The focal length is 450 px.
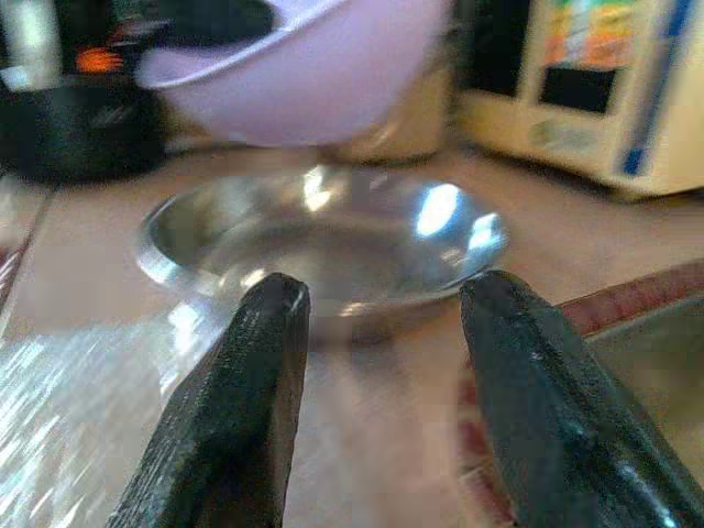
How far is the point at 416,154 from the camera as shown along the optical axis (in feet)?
1.368

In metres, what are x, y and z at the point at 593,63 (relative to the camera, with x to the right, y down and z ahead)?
(0.174, -0.140, 0.314)

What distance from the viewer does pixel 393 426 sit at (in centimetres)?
15.6

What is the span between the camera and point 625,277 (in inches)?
9.99

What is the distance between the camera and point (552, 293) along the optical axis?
9.31 inches

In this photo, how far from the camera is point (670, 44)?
27.4 centimetres

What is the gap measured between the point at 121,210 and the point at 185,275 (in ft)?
0.576

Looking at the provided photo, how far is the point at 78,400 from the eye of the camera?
0.165 metres

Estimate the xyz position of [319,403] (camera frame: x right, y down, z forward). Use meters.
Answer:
(-0.012, 0.054, 0.165)

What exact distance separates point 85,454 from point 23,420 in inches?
1.29

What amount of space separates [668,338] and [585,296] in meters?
0.071

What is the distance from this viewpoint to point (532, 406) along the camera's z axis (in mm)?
65

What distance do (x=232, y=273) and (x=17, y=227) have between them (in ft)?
0.625

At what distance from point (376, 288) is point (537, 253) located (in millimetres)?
112

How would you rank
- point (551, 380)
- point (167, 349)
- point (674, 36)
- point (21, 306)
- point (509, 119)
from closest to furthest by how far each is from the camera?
point (551, 380)
point (167, 349)
point (21, 306)
point (674, 36)
point (509, 119)

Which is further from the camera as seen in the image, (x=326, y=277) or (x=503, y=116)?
(x=503, y=116)

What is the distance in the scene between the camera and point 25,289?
0.782ft

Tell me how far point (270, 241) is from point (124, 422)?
0.441 ft

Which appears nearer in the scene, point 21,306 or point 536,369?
point 536,369

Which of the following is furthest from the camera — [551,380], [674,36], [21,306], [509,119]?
[509,119]

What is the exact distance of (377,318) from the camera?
18.4 cm

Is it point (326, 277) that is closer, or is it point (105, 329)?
point (105, 329)

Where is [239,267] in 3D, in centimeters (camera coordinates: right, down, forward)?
(-6.1, 0.5, 24.3)
